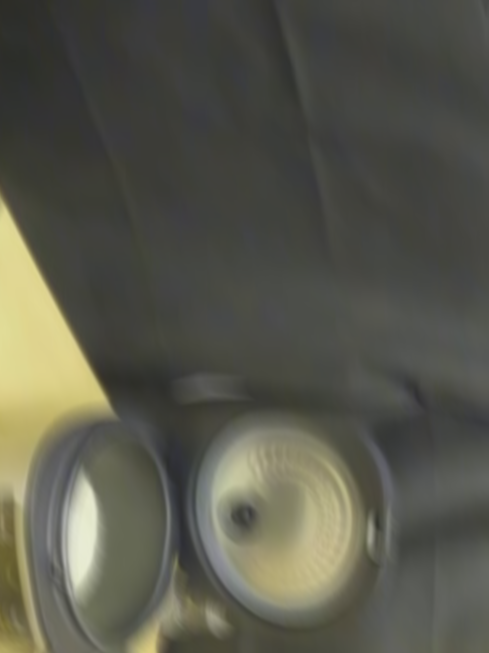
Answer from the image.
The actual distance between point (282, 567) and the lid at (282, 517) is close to 56 millimetres.
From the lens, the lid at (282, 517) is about 517 millimetres away.
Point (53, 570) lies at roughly 342 millimetres from the camera.
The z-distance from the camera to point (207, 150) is 941 millimetres.
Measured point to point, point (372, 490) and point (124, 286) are 807 millimetres apart.
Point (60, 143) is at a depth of 939 millimetres.
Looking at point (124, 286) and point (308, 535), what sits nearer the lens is point (308, 535).
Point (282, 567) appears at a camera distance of 507 millimetres.
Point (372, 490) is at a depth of 450 millimetres.
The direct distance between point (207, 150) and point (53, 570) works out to 805 millimetres.
